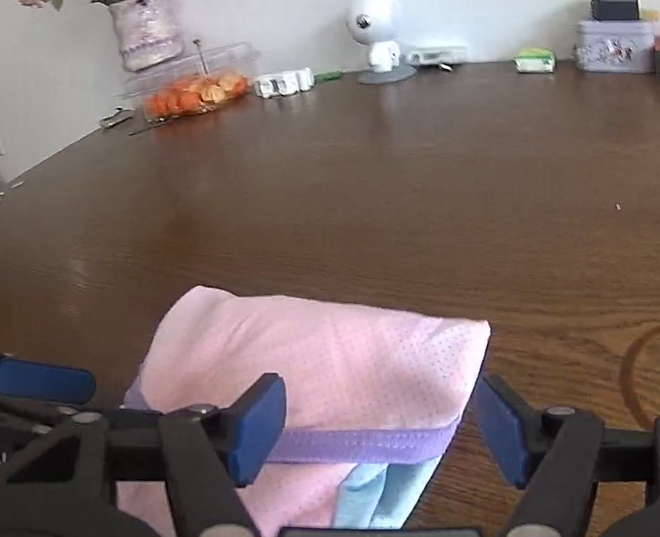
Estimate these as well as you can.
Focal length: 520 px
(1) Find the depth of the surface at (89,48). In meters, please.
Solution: 1.191 m
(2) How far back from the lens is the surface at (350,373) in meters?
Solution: 0.168 m
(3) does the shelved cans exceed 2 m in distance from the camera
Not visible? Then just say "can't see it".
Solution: can't see it
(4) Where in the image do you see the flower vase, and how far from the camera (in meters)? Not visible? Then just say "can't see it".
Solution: (145,34), 0.889 m
